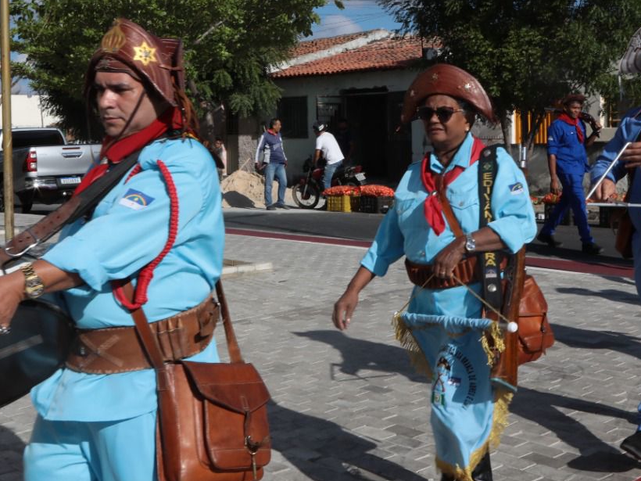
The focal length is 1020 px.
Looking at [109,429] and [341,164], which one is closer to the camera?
[109,429]

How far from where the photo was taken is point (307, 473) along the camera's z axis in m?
4.80

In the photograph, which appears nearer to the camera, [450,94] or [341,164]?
[450,94]

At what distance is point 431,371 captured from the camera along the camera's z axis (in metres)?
4.13

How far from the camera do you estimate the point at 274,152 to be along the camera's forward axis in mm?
21352

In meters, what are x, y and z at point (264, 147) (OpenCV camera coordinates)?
(-1.16, -1.94, 21.39)

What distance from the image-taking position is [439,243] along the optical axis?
3859mm

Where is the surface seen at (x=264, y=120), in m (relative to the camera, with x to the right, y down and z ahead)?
(-1.86, -3.99, 34.15)

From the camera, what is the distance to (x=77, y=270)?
260 cm

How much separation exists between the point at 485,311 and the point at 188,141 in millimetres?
1432

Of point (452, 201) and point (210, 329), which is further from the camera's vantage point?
point (452, 201)

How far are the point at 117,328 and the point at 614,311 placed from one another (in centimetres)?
660

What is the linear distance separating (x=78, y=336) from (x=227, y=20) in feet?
38.6

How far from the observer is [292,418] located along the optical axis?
224 inches

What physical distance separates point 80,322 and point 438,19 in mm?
22484

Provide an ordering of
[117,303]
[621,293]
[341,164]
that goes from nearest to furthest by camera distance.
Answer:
[117,303] < [621,293] < [341,164]

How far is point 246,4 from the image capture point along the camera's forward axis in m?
15.3

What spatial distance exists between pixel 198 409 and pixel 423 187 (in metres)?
1.53

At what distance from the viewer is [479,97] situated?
3.92m

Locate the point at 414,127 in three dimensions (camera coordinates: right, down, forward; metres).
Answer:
(2.77, -3.31, 29.89)

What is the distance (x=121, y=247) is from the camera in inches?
106

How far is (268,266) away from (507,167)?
773 centimetres

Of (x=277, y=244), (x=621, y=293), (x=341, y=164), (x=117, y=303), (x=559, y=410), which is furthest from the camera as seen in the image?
(x=341, y=164)
